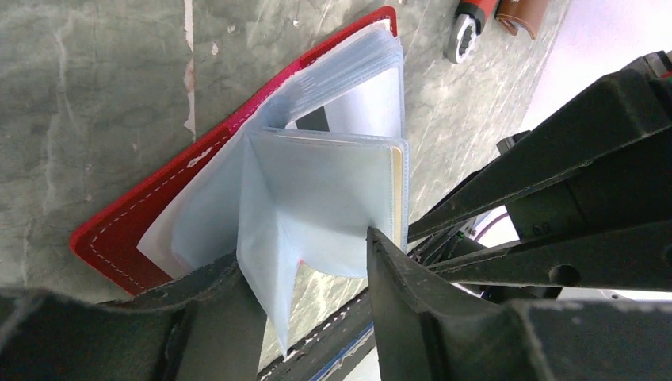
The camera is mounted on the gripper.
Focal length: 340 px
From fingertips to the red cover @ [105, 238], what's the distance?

79 millimetres

